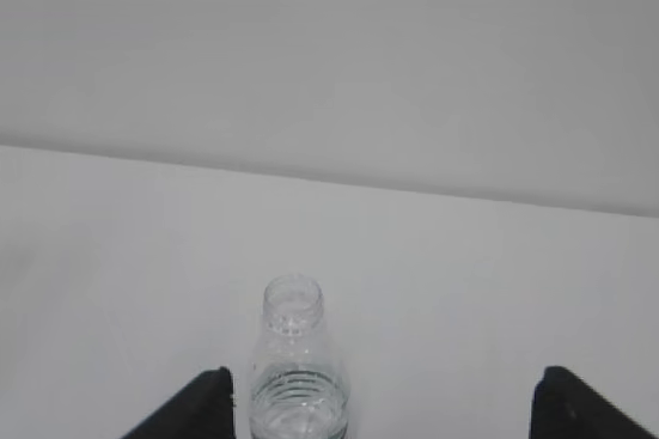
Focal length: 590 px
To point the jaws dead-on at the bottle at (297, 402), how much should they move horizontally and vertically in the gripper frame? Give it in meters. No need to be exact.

Left: 0.04 meters, down: 0.12 meters.

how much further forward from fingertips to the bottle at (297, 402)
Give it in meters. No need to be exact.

0.16 meters.

